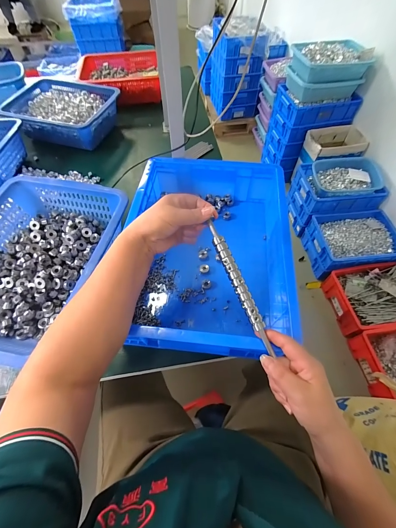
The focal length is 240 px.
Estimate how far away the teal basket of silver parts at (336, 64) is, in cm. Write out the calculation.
Opposite edges: (290, 64), (373, 59)
Actual span ≈ 46.4 cm
Span in the image = sqrt((373 - 290)^2 + (64 - 59)^2) = 83 px
Distance from the camera = focal length * actual span / span in the image = 240 * 46.4 / 83 = 134.2 cm
